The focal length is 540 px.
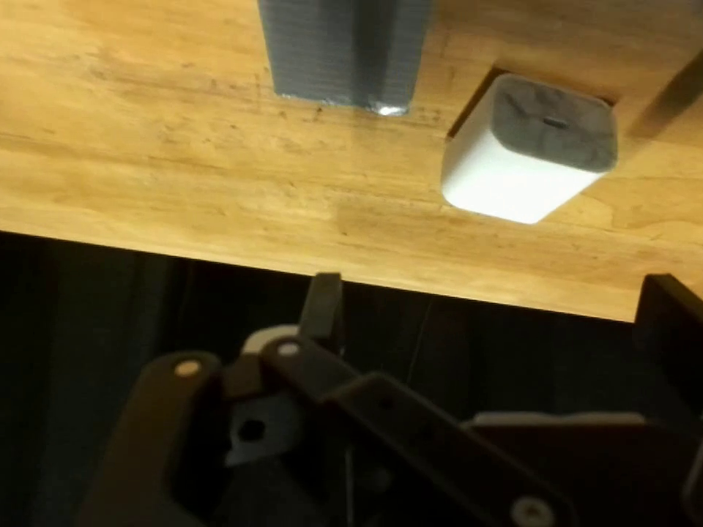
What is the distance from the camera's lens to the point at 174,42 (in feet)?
0.583

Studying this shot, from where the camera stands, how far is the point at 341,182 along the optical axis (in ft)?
0.825

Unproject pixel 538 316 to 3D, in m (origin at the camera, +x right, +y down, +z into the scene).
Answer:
(0.163, 0.046, 0.457)

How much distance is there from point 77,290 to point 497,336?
1.132ft

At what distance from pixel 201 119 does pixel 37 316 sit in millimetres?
302

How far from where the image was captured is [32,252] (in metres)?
0.430

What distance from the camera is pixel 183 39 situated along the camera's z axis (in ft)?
0.573

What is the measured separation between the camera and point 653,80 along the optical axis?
156 millimetres

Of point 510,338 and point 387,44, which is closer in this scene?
point 387,44

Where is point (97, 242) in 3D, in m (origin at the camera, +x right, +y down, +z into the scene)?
(-0.185, -0.015, 0.408)

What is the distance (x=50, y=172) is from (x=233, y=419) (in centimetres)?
24.4

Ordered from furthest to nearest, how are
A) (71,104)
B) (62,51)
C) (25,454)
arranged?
(25,454) → (71,104) → (62,51)

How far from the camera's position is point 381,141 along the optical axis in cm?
21.2

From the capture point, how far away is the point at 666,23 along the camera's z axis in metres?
0.136

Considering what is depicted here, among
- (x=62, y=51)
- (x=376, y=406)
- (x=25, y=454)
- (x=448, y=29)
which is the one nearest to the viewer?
(x=376, y=406)

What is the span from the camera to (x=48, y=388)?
43.6cm

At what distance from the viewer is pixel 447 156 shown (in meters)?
0.195

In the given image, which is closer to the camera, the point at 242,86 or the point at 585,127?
the point at 585,127

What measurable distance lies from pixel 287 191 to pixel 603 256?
0.171 m

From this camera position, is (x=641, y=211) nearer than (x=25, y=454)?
Yes

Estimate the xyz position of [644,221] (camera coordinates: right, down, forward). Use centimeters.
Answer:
(13.5, -1.9, 23.9)

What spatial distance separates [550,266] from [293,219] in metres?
0.151

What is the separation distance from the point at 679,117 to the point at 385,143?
10.3 centimetres
